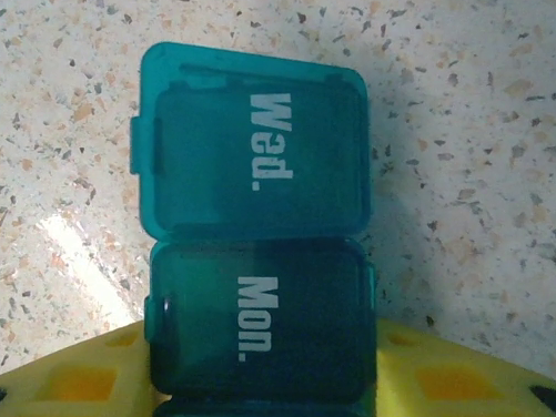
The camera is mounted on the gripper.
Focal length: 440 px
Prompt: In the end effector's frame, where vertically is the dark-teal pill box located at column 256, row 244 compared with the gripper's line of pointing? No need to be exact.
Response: Go 1 inch up.

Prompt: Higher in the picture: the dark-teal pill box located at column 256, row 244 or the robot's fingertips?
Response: In the picture, the dark-teal pill box located at column 256, row 244 appears higher than the robot's fingertips.

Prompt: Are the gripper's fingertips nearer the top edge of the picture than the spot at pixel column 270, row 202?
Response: No.

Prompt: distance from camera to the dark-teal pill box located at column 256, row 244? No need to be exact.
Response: I'd say 3 inches.

